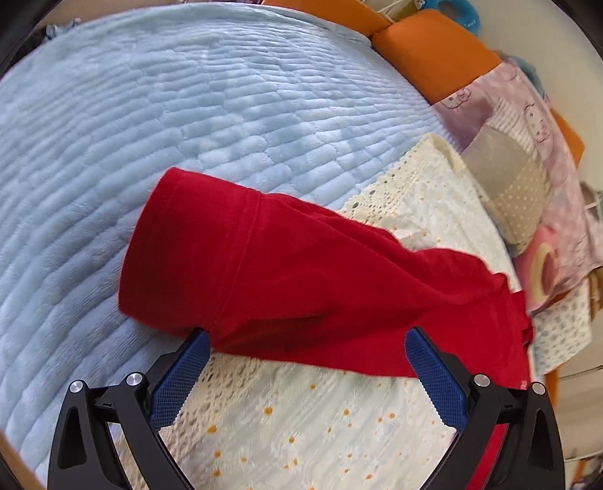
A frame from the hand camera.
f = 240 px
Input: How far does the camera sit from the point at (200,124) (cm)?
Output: 16.0
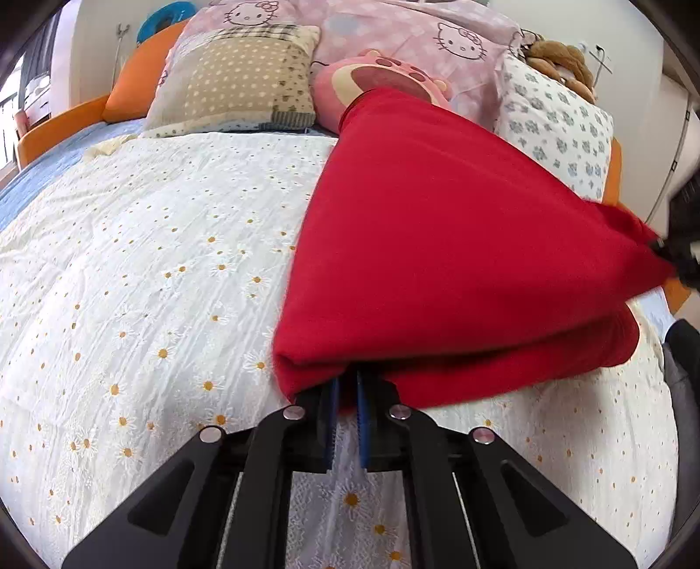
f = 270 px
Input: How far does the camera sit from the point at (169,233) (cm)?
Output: 17.8
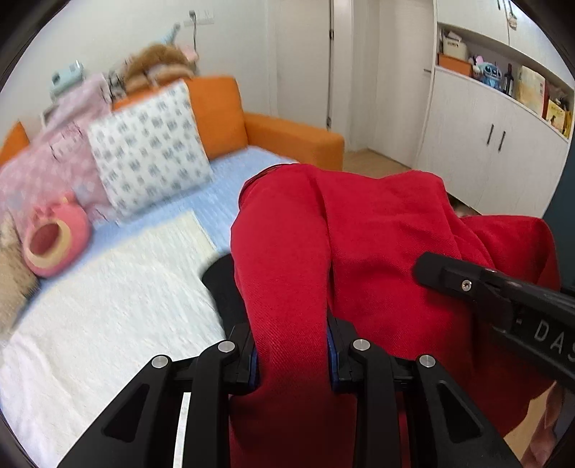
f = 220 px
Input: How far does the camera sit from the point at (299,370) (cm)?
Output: 7.8
